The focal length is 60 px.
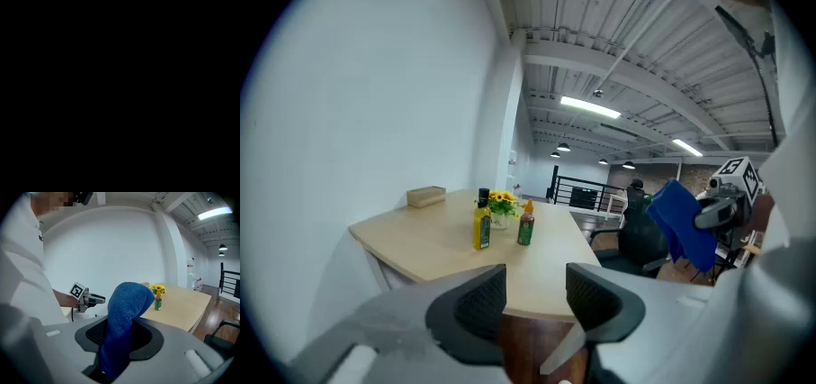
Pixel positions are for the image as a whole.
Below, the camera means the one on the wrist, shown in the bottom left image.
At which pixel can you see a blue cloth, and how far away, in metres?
(124, 321), 0.076 metres

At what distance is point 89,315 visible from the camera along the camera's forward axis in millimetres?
1076

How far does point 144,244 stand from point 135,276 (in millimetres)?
697

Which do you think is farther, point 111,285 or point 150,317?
point 111,285

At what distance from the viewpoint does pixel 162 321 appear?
1.030 feet

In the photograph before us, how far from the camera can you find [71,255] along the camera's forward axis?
2.764 feet

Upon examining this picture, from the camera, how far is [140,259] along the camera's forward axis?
1.03 metres

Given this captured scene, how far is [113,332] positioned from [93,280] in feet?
3.48

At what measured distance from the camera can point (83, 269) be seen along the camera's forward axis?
93.7 cm

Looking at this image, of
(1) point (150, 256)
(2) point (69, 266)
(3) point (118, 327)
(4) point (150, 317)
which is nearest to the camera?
(3) point (118, 327)

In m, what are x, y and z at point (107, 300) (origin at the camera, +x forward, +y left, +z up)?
(1.102, 0.243, -0.240)

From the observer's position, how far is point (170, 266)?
107.2 centimetres

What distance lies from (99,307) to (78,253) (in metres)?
1.12

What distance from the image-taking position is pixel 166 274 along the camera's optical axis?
1176mm

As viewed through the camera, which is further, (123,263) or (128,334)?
(123,263)

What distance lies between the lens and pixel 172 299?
51.6cm

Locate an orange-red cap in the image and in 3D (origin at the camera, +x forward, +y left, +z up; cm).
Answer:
(158, 294), at (42.2, -30.7, -5.0)

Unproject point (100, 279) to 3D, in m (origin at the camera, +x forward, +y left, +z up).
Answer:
(1.016, 0.338, 0.160)

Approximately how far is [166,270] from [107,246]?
1392 millimetres
